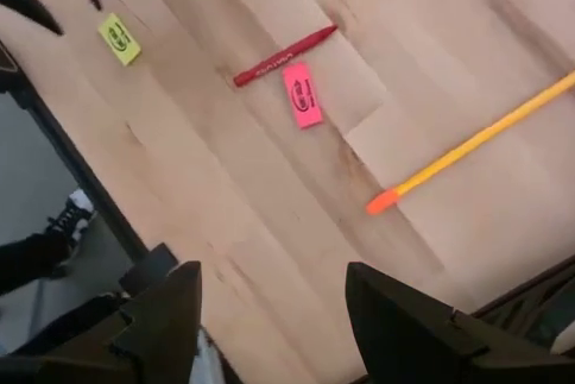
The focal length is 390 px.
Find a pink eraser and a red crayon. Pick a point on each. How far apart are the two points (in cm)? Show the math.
Pink eraser: pixel (303, 93), depth ≈ 29.8 cm
Red crayon: pixel (284, 56), depth ≈ 30.0 cm
Difference across the image ≈ 3.3 cm
Depth difference = 30.0 − 29.8 = 0.2 cm
Distance = √(difference across the image² + depth difference²) = √(3.3² + 0.2²) = 3.3 cm
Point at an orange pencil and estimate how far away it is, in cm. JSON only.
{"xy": [482, 138], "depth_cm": 26.6}
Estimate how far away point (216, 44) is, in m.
0.318
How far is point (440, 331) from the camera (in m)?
0.067
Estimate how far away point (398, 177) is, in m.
0.290
